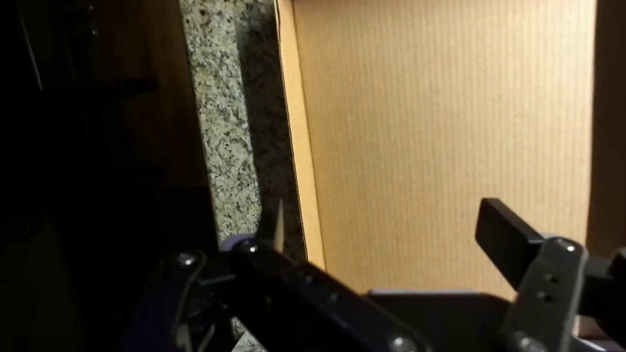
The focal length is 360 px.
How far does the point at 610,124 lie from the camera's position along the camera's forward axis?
13.34 inches

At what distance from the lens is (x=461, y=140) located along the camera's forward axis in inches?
14.71

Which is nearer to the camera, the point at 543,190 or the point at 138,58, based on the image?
the point at 543,190

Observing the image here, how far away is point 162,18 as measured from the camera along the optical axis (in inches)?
61.08

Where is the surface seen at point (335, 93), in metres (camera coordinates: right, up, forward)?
(0.024, 0.090, 0.395)

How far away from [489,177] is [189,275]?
1.156 feet

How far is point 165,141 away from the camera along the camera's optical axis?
167.1 centimetres

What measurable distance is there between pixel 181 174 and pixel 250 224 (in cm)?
133.7

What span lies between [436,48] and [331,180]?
6.96 inches

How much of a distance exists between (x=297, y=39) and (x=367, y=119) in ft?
0.383

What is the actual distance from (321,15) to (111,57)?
160.5 cm

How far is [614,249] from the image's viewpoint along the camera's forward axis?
363mm

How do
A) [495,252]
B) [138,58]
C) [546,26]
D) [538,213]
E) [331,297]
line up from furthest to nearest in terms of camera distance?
1. [138,58]
2. [538,213]
3. [546,26]
4. [495,252]
5. [331,297]

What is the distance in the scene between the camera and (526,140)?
359 millimetres

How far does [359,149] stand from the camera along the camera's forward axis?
403 mm

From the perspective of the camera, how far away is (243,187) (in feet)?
1.504

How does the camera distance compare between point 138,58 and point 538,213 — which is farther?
point 138,58

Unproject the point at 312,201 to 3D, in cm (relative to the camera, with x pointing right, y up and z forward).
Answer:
(-0.1, -3.0, 42.6)

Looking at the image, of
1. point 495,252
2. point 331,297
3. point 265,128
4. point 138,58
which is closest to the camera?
point 331,297

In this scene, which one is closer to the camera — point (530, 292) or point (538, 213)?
point (530, 292)

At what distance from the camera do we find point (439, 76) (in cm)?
36.5

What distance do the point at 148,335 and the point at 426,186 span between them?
1.160 ft

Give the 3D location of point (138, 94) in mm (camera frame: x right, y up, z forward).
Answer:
(-785, 367, 1628)
